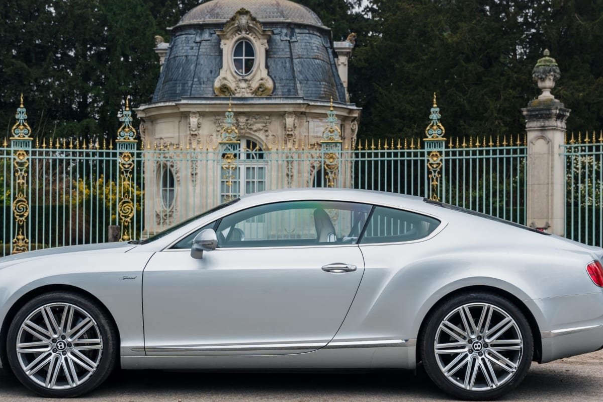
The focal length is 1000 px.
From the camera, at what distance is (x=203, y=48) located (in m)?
32.0

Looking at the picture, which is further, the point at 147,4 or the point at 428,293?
the point at 147,4

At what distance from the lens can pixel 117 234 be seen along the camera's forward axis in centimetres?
1890

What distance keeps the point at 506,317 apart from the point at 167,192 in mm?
20569

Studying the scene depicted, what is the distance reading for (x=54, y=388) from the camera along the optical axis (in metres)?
6.67

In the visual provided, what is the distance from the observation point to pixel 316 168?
965 inches

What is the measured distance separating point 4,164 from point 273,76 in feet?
38.6

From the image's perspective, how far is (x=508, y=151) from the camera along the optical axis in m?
38.1

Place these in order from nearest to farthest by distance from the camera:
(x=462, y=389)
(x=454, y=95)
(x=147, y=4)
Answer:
(x=462, y=389)
(x=454, y=95)
(x=147, y=4)

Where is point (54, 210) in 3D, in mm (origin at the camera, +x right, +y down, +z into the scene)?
(-6831, 264, 27484)

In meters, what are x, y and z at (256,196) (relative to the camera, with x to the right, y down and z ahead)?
(-0.32, -0.03, 7.16)

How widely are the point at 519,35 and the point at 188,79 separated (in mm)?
14068

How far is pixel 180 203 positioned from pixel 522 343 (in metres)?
22.9

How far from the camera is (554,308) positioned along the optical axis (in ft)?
22.1

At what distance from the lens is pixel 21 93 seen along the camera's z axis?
39.6 m

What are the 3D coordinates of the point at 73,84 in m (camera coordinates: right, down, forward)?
(-9.47, -4.85, 41.53)

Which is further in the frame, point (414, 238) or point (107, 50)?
point (107, 50)

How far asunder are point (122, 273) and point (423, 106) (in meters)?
33.8

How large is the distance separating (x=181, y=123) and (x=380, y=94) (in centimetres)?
1368

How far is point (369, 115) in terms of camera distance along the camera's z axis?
44.5 m

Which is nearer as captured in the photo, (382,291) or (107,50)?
(382,291)

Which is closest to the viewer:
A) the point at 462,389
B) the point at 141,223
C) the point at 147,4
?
the point at 462,389

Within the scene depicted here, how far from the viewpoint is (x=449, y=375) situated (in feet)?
22.0
